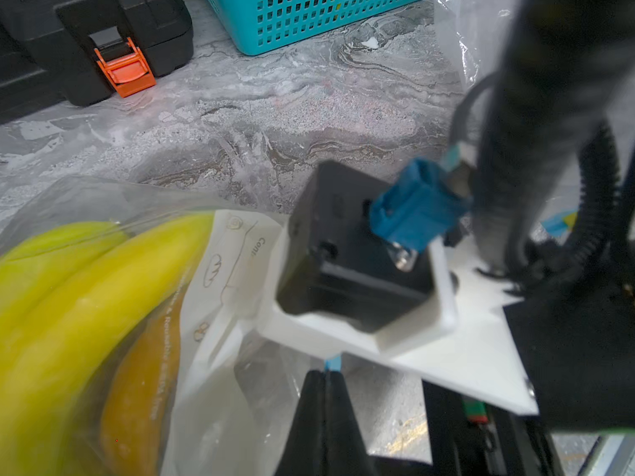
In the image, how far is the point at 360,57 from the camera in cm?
32.5

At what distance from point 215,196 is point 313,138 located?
0.109 m

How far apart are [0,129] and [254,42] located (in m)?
0.242

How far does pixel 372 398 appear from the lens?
0.691 ft

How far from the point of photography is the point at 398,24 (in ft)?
1.147

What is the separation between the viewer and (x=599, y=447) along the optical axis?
21.1 cm

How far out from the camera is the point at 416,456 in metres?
0.201

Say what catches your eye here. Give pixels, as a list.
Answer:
- clear zip-top bag [226,260]

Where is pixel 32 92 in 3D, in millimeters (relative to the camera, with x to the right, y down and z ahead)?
(-230, -111, 232)

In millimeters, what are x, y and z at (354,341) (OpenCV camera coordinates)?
(12, 30, 89)

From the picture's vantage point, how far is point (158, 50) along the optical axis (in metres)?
0.261

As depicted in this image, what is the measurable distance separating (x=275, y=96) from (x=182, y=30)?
0.097 metres

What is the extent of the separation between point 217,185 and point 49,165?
143 mm

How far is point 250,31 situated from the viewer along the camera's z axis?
277mm

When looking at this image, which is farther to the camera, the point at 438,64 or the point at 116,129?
the point at 438,64

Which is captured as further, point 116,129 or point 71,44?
point 116,129

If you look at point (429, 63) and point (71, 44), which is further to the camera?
point (429, 63)

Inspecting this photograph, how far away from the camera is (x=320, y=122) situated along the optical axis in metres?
0.289
